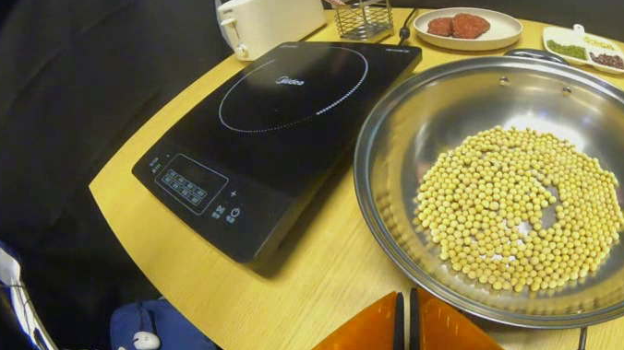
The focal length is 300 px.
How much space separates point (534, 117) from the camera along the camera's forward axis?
22.8 cm

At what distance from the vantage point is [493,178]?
21.1cm

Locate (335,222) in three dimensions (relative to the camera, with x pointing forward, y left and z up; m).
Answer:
(0.251, -0.019, -0.046)

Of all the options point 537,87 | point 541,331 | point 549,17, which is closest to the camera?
point 541,331

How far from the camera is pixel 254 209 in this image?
230 millimetres

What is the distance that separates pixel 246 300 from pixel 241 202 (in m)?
0.09

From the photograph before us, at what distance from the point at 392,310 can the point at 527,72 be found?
0.28 m

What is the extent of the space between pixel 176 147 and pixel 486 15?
0.61m

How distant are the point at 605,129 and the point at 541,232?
0.15m

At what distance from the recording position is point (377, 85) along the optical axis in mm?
297

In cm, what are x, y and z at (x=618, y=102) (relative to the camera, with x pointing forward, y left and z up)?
(15.6, -27.7, 8.2)

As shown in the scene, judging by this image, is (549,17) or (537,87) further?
(549,17)

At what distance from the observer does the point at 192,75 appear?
0.96 metres

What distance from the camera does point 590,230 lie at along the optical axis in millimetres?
145

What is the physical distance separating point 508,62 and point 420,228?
0.688ft

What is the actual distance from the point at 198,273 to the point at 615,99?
0.45m

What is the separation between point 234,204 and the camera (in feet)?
0.79

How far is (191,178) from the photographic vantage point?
28.1cm

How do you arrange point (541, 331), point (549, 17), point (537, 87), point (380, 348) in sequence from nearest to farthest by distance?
point (380, 348) < point (541, 331) < point (537, 87) < point (549, 17)

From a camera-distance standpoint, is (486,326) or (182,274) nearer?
(486,326)

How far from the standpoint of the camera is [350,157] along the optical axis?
0.29m

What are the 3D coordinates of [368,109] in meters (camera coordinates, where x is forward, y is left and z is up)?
(0.273, -0.052, 0.072)

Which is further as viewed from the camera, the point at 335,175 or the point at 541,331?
the point at 335,175
